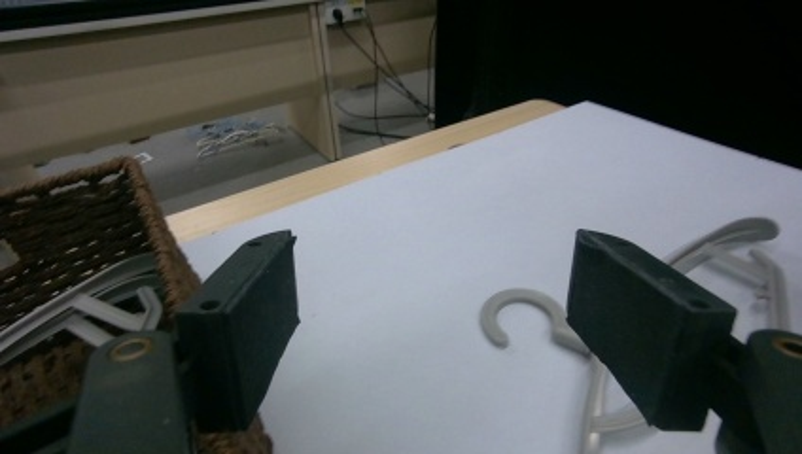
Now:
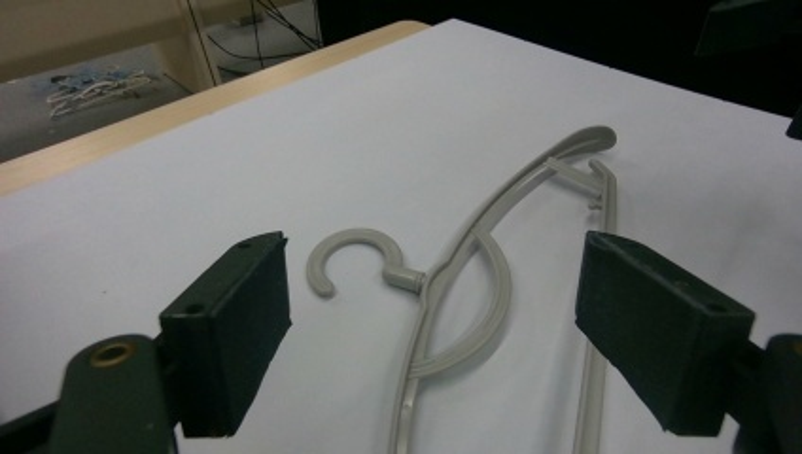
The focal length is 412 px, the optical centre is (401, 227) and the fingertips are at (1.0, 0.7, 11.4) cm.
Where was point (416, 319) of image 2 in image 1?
[587, 379]
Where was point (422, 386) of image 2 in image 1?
[602, 441]
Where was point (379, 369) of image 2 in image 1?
[557, 419]
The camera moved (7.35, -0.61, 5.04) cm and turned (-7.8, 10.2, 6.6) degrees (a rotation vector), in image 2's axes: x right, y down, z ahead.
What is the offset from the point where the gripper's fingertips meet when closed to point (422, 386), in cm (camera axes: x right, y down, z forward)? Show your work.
Match in image 1: (602, 441)
Lens distortion: small
Without the rotation = (602, 441) rotated by (7.8, -10.2, -6.6) degrees = (527, 345)
Disparity in x = 527 - 422 = 105 px
Pixels from centre = 527 - 401 = 126 px
Depth = (focal length × move right - pixels from centre × move ahead) / disparity = (412 × 7.35 - 126 × 5.04) / 105 = (3028.2 - 635.04) / 105 = 2393.16 / 105 = 22.8 cm
Right of the camera = (x - centre x) × depth / focal length = (422 - 401) × 22.8 / 412 = 1.2 cm
Down from the camera = (y - centre y) × depth / focal length = (386 - 227) × 22.8 / 412 = 8.8 cm
From the fingertips = (right, down, depth) - fingertips = (1.2, 8.8, 22.8) - (1.0, 0.7, 11.4) = (0.2, 8.1, 11.4) cm
Would the fingertips close on that exact spot? no
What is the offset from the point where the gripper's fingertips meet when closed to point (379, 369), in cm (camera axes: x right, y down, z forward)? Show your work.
Match in image 1: (557, 419)
Lens distortion: small
Without the rotation = (557, 419) rotated by (7.8, -10.2, -6.6) degrees = (488, 334)
Disparity in x = 488 - 379 = 109 px
Pixels from centre = 488 - 401 = 87 px
Depth = (focal length × move right - pixels from centre × move ahead) / disparity = (412 × 7.35 - 87 × 5.04) / 109 = (3028.2 - 438.48) / 109 = 2589.72 / 109 = 23.8 cm
Right of the camera = (x - centre x) × depth / focal length = (379 - 401) × 23.8 / 412 = -1.3 cm
Down from the camera = (y - centre y) × depth / focal length = (369 - 227) × 23.8 / 412 = 8.2 cm
From the fingertips = (right, down, depth) - fingertips = (-1.3, 8.2, 23.8) - (1.0, 0.7, 11.4) = (-2.3, 7.5, 12.4) cm
Would the fingertips close on that exact spot? no
